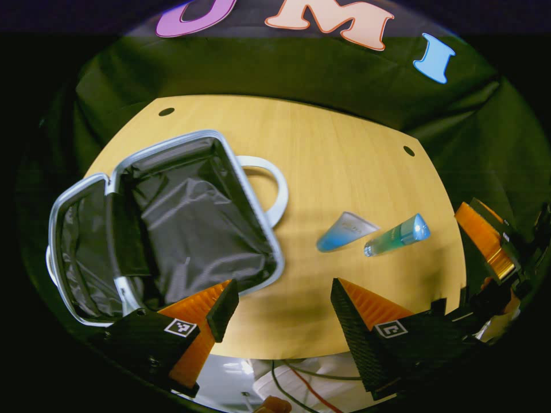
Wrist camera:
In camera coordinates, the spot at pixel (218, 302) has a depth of 10.0 cm.
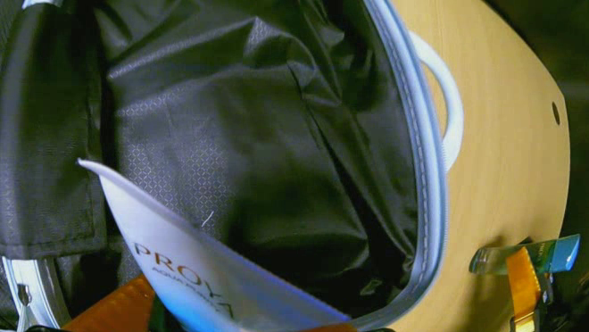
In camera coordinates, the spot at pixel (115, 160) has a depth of 15.0 cm.
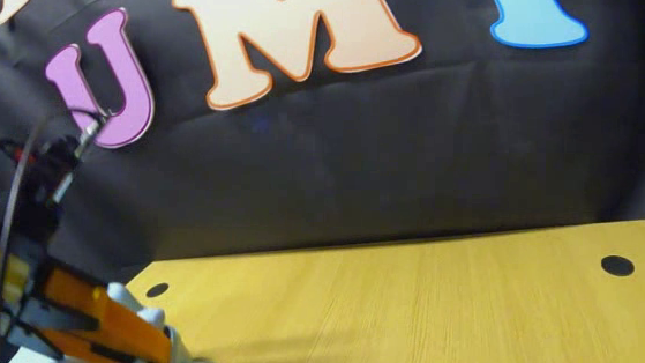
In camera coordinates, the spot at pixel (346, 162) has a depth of 64.6 cm.
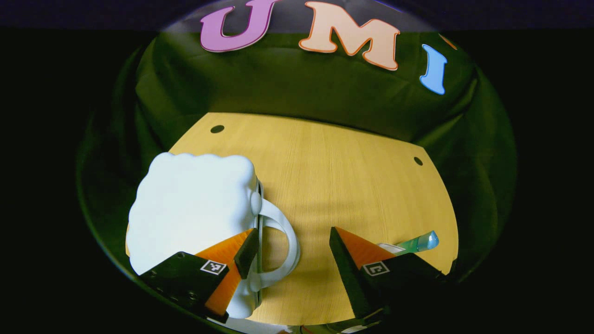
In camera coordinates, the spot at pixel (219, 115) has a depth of 57.2 cm.
